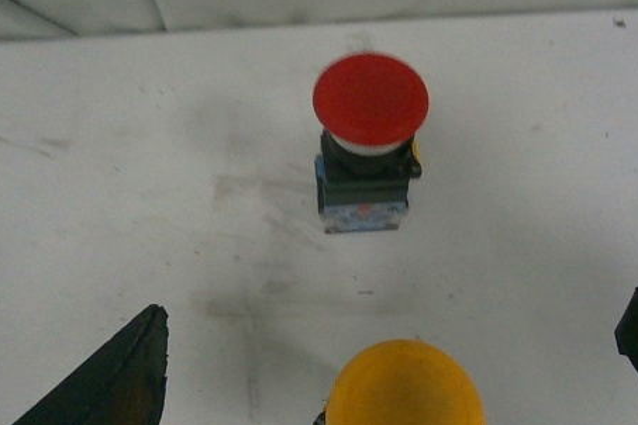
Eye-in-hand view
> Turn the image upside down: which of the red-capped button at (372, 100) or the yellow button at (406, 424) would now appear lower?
the red-capped button
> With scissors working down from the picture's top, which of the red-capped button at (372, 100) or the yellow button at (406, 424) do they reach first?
the red-capped button
